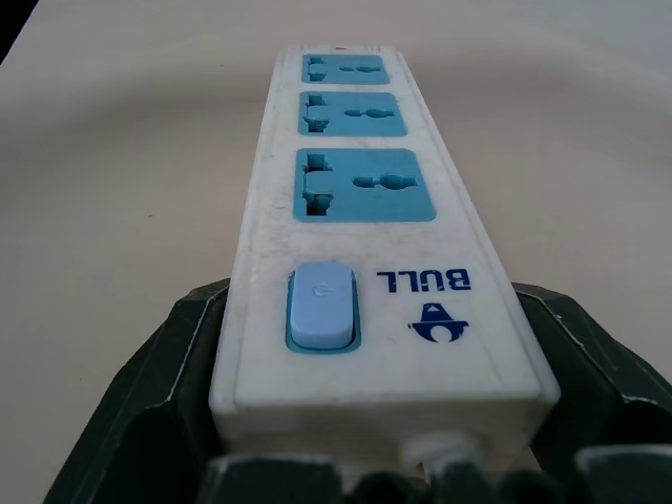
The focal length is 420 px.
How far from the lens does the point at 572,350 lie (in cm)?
6.3

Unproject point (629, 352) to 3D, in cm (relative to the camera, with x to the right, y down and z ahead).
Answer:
(4.6, 1.6, 6.4)

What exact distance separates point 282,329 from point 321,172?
0.048 m

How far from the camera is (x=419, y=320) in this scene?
0.223 ft

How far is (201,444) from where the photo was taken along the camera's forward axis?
6.0 centimetres

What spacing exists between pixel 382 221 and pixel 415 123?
5.2 centimetres

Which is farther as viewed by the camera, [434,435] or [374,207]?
[374,207]

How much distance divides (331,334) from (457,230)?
3.8cm

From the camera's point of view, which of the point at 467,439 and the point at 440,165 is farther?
the point at 440,165

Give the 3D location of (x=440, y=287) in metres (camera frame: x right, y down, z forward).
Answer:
(0.019, 0.006, 0.073)

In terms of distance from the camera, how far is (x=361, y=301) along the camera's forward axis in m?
0.071

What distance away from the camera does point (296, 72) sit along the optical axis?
152mm

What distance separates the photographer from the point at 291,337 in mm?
66

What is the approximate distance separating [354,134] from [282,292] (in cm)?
6.2

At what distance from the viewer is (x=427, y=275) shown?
7.5 centimetres

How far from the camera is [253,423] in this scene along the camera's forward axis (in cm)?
6.0

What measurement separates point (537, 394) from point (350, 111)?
0.097 metres

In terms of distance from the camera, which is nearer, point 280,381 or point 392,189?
point 280,381

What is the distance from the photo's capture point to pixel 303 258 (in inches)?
3.08

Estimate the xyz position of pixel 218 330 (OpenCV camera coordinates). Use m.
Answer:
(-0.019, 0.013, 0.071)

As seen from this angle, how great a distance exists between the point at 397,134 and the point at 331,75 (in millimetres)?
49
